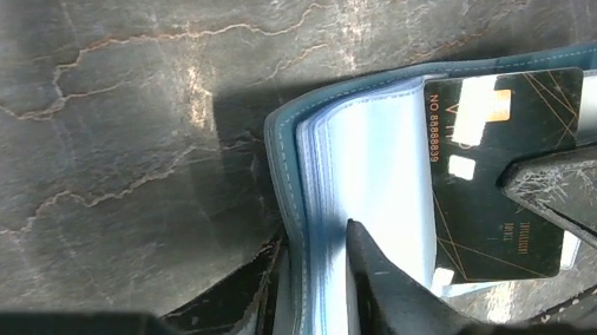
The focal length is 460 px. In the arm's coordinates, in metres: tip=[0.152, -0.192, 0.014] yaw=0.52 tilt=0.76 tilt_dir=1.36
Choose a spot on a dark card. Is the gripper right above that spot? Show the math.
Dark card: pixel (494, 120)
Spot straight below the gripper: (318, 236)
Offset right in the picture ≈ 0.065 m
Offset up in the picture ≈ 0.032 m
Picture right, in the arm's axes = (cos(yaw), sin(yaw)) = (cos(0.52), sin(0.52)) = (0.868, 0.497)
Picture up, in the arm's axes = (-sin(yaw), cos(yaw)) = (-0.497, 0.868)
Move = offset right × picture right + offset up × picture up = 0.065 × (0.868, 0.497) + 0.032 × (-0.497, 0.868) = (0.041, 0.060) m
New position = tip + move = (0.152, -0.192) + (0.041, 0.060) = (0.193, -0.132) m
Length of the move = √(0.041² + 0.060²) = 0.073 m
Lined up (within 0.02 m)? 0.073 ≥ 0.02, so no
